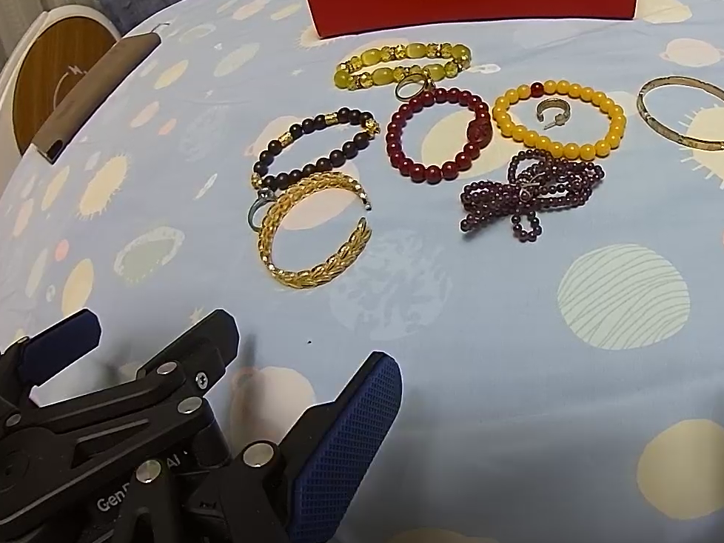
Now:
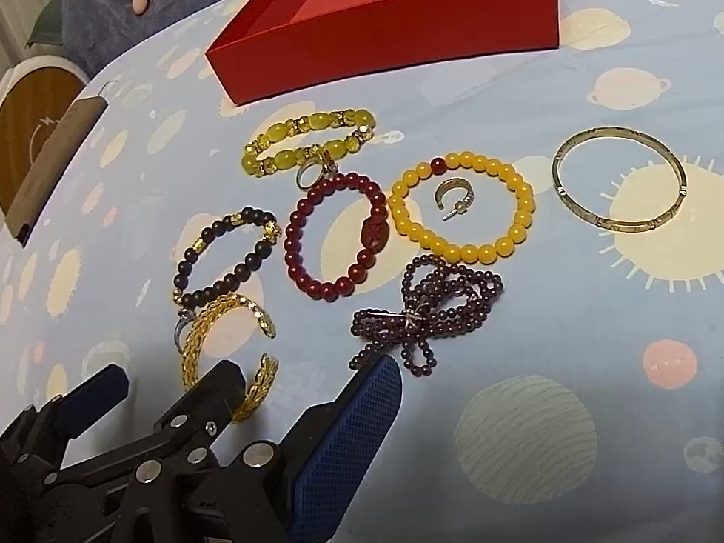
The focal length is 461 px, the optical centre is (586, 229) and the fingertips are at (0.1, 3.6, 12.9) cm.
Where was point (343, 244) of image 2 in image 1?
[446, 140]
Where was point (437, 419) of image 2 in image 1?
[542, 277]
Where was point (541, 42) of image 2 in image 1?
[618, 12]
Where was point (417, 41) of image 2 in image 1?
out of view
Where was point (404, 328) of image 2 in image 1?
[518, 195]
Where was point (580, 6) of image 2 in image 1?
out of view
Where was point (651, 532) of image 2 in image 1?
out of view
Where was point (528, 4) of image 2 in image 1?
out of view
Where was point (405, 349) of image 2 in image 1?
[514, 217]
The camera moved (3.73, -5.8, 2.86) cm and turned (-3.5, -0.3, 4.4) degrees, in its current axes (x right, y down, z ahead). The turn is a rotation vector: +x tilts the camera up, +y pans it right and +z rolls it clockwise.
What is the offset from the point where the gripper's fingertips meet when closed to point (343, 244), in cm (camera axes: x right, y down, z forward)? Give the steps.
Match in image 1: (446, 140)
Lens distortion: significant, but it mostly cancels in the depth
With the camera's turn undone = (446, 140) rotated by (3.5, 0.3, -4.4) degrees = (439, 122)
Shift in y = 122 − 244 = -122 px
Pixels from centre = 122 − 229 = -107 px
Depth = (focal length × move down − pixels from centre × move ahead) / shift = (461 × (-5.8) − (-107) × 2.86) / (-122) = (-2673.8 − (-306.02)) / (-122) = -2367.78 / (-122) = 19.4 cm
Right of the camera ≈ -11.4 cm
Down from the camera ≈ 0.7 cm
From the fingertips = (right, down, depth) − fingertips = (-11.4, 0.7, 19.4) − (0.1, 3.6, 12.9) = (-11.5, -2.9, 6.5) cm
Would closing now pinch that exact spot? no
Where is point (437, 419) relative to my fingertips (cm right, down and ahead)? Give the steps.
Match in image 1: (542, 277)
Lens distortion: too large to triangulate
Depth by eye ≈ 14.6 cm
Right of the camera ≈ -5.2 cm
Down from the camera ≈ 6.7 cm
From the fingertips = (right, down, depth) − fingertips = (-5.2, 6.7, 14.6) − (0.1, 3.6, 12.9) = (-5.3, 3.1, 1.7) cm
Would closing now pinch that exact spot? no
